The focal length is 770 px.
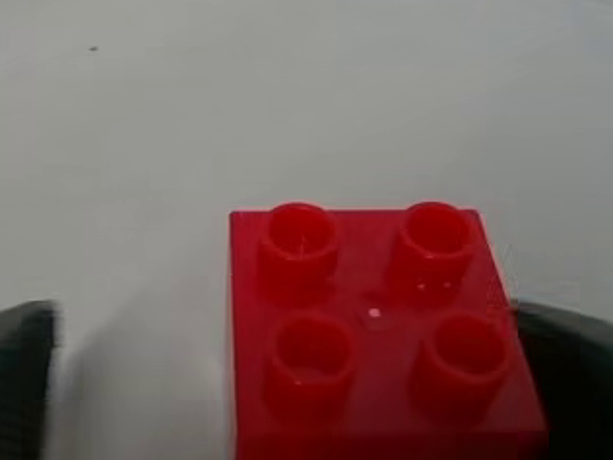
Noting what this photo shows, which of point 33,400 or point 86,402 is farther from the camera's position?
point 86,402

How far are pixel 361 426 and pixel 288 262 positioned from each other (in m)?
0.019

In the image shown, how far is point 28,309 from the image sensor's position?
3.70 inches

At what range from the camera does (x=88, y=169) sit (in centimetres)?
14.7

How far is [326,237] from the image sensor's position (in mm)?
88

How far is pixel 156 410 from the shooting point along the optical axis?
0.110 meters

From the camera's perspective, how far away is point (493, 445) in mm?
79

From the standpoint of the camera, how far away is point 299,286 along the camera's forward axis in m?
0.085

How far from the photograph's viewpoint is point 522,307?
10.2 cm

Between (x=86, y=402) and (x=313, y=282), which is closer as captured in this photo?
(x=313, y=282)

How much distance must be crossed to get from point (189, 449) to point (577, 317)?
0.054 m

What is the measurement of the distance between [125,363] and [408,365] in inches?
2.05

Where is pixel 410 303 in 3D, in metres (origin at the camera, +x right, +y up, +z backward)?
(0.011, -0.008, -0.086)

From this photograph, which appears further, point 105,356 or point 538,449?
point 105,356

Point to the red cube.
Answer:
(385, 369)

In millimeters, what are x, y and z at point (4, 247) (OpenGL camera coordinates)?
(-54, -3, -131)

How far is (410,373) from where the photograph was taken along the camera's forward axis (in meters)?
0.080
